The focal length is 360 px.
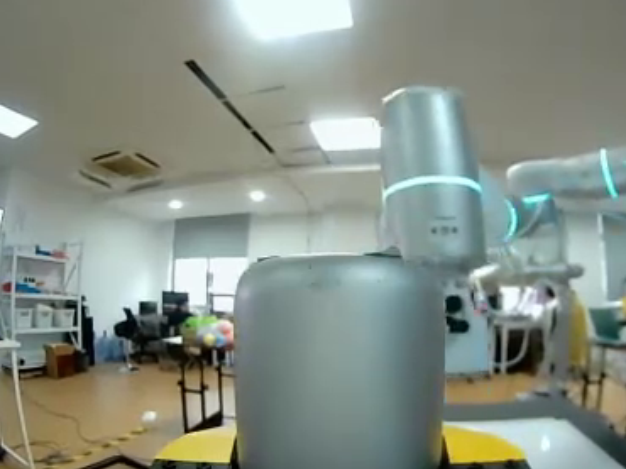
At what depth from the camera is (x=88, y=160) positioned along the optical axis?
142.55 inches

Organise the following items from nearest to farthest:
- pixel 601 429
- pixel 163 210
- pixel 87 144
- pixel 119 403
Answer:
pixel 601 429
pixel 119 403
pixel 87 144
pixel 163 210

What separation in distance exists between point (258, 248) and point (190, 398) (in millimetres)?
2875

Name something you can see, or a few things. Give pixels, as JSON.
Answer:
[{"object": "probe", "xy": [339, 449]}]

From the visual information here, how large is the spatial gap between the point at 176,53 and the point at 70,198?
10.862ft

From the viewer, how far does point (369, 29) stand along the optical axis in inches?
78.56

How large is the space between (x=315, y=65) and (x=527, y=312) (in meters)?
3.703

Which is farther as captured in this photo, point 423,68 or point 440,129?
point 423,68

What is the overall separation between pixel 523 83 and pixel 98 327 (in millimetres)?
5759

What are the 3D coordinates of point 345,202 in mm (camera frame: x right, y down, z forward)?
(469, -465, 5140)

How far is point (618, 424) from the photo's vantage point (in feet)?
5.399

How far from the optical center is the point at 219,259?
18.273ft

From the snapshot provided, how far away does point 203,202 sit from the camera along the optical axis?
5151 millimetres

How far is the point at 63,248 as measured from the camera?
13.347ft

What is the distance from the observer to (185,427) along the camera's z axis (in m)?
2.044

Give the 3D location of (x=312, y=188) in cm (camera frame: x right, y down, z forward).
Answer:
(-1.6, -60.3, 471.4)

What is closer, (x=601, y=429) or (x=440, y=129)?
(x=440, y=129)

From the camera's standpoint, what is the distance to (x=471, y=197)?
303 mm
